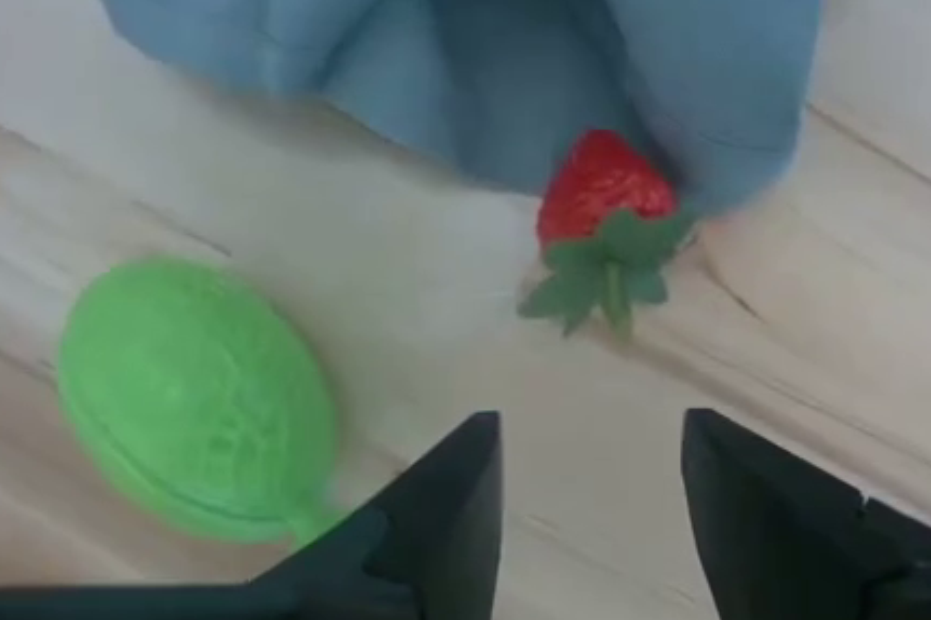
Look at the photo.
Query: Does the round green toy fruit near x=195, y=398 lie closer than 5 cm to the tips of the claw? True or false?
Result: False.
